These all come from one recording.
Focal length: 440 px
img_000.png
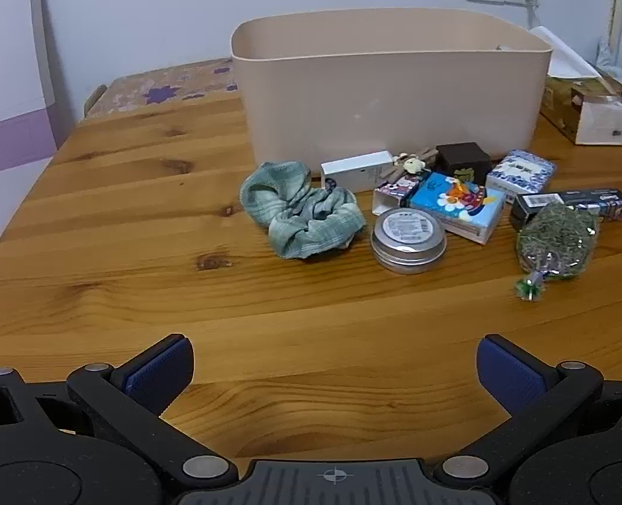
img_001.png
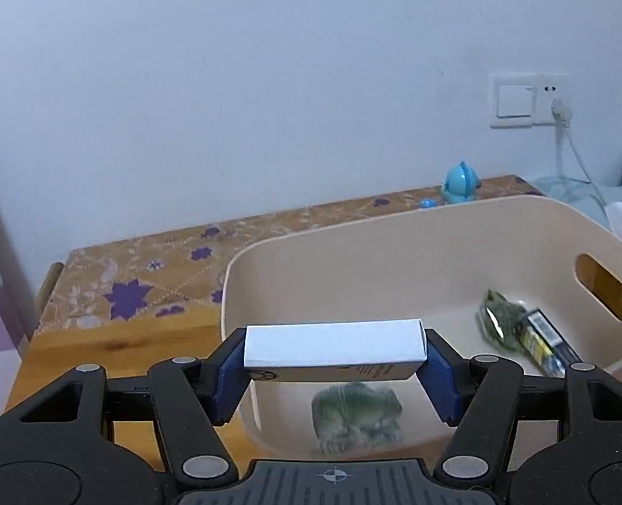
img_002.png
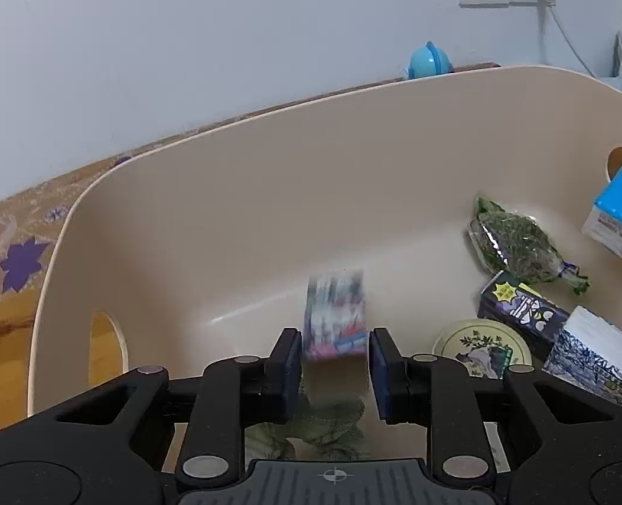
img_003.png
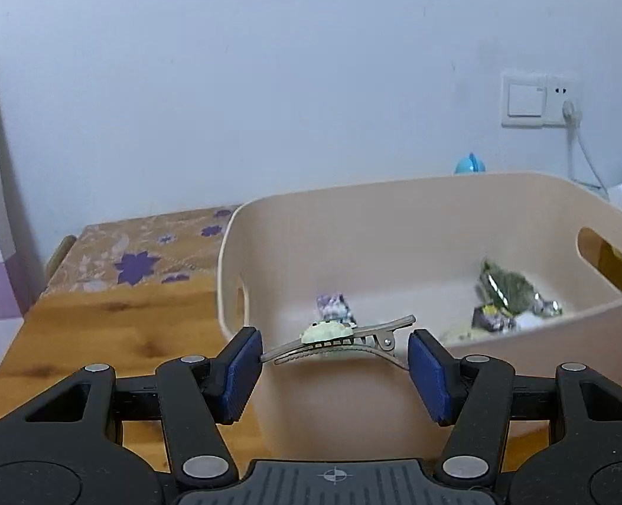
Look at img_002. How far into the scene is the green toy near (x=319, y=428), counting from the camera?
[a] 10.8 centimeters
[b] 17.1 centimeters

[b]

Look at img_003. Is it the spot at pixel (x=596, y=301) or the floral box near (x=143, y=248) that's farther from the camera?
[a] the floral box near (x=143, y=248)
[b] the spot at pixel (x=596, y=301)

[a]

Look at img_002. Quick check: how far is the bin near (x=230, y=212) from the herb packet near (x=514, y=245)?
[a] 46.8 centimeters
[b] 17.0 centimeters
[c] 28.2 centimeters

[b]

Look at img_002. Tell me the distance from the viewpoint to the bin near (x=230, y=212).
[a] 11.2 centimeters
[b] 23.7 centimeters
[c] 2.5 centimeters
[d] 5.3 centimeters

[b]

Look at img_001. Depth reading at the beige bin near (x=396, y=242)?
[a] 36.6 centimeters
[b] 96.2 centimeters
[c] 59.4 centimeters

[a]

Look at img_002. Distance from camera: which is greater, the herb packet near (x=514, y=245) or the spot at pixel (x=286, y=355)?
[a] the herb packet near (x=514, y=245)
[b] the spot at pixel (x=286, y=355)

[a]

